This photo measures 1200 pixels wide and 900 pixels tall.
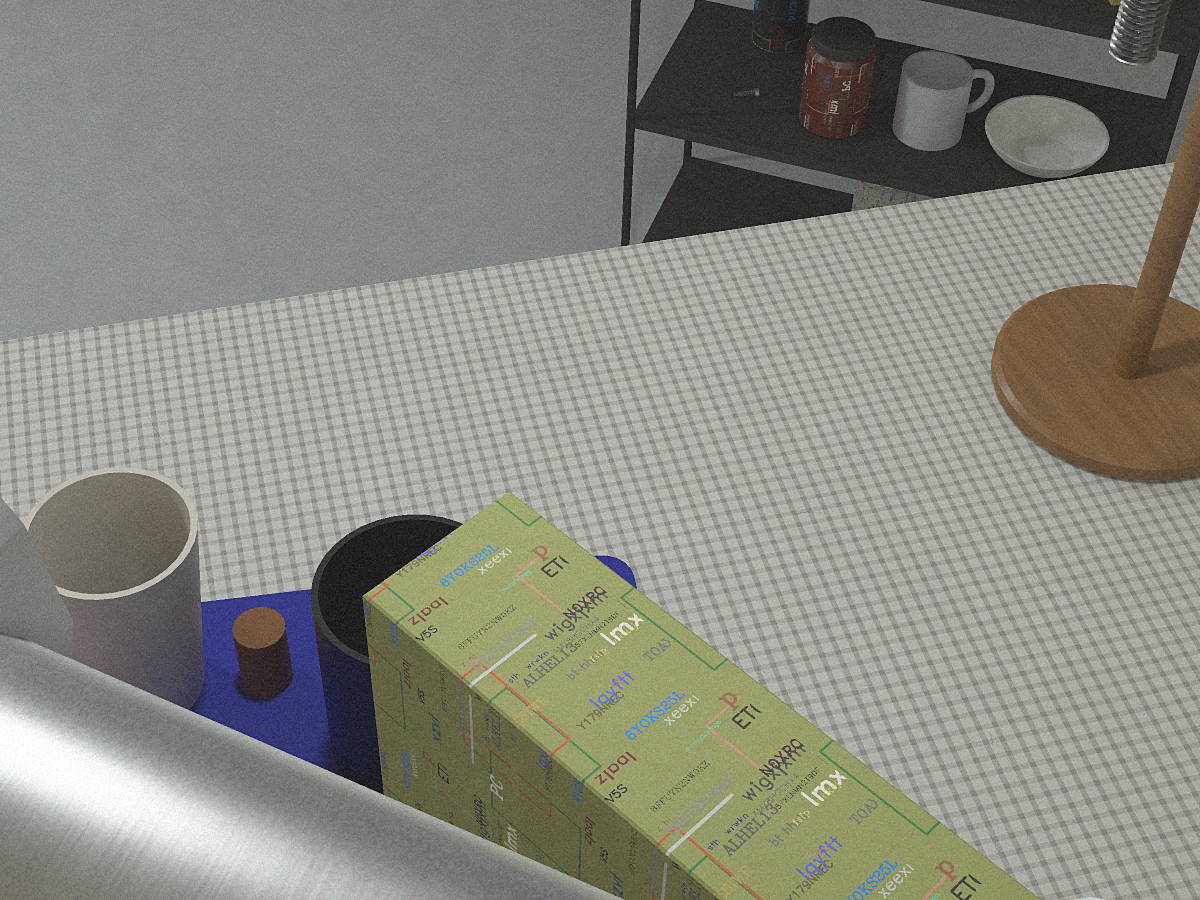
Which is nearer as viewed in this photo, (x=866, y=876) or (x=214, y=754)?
(x=214, y=754)

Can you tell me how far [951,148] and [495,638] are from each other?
1705mm

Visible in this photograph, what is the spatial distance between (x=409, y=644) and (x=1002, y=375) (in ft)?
1.859

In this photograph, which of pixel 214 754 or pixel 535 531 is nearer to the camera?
pixel 214 754

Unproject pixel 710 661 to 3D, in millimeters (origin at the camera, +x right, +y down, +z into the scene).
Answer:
(31, 59, 522)

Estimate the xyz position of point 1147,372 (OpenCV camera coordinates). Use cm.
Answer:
(29.9, -4.2, 102.1)

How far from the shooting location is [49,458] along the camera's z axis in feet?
3.202

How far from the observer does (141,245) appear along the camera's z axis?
7.772 ft

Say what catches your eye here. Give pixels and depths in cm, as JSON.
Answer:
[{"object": "cup", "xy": [122, 552], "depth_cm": 85.3}]

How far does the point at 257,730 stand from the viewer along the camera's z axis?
861 millimetres

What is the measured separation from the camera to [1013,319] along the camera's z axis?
3.437 ft

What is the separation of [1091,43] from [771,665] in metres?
2.063

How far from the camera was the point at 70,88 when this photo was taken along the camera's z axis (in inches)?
102.11

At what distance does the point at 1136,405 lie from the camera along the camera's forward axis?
100.3 cm

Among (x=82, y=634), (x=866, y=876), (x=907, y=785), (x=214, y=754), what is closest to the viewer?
(x=214, y=754)

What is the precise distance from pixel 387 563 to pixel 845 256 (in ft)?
1.310

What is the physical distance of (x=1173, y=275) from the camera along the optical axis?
0.964 metres

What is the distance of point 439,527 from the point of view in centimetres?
81.4
